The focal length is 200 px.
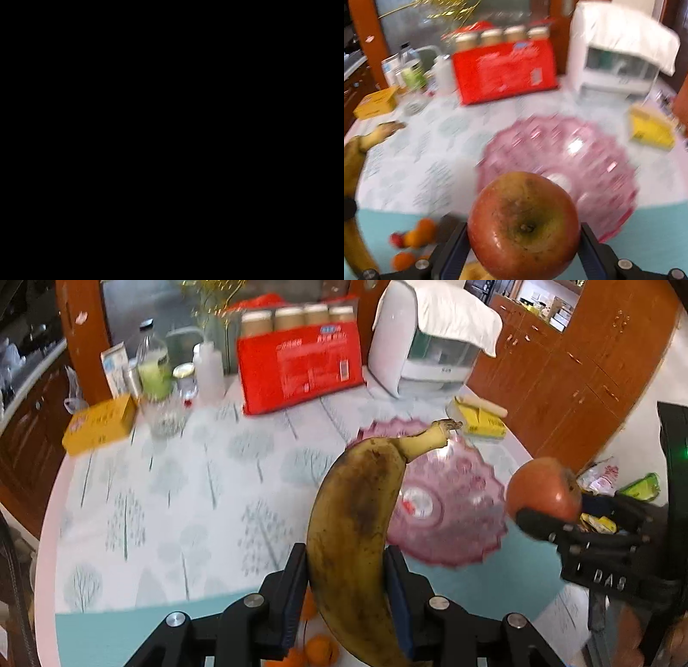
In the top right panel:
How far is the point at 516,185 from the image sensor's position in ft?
0.302

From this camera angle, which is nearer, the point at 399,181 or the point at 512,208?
the point at 512,208

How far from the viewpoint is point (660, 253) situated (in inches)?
9.66

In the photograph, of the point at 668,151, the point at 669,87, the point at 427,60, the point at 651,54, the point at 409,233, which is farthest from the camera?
the point at 669,87

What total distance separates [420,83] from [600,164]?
60.0cm

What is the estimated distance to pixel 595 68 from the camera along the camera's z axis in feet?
1.485

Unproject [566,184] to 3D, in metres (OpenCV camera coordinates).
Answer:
(0.099, 0.083, 0.360)

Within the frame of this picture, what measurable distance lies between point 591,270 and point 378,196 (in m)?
0.454

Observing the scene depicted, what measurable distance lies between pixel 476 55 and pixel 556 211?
0.476 m

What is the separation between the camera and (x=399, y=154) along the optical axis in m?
0.436

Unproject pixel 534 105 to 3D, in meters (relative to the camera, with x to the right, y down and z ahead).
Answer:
(0.051, -0.097, 0.537)

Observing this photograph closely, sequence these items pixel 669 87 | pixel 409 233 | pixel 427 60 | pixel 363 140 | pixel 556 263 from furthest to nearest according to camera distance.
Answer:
pixel 669 87, pixel 427 60, pixel 409 233, pixel 363 140, pixel 556 263

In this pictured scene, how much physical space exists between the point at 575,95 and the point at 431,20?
554 millimetres

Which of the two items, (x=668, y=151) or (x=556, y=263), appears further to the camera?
(x=668, y=151)

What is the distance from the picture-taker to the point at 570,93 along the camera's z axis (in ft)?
1.901

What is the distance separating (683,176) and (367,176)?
2.684 ft

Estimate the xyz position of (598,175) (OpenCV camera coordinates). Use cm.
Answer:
(16.2, 6.4, 34.9)

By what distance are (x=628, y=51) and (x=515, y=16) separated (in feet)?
1.260

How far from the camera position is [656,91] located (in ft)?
6.588

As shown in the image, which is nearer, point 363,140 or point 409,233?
point 363,140

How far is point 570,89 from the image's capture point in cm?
59.5

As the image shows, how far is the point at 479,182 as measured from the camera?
296mm

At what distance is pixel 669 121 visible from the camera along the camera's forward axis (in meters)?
0.393
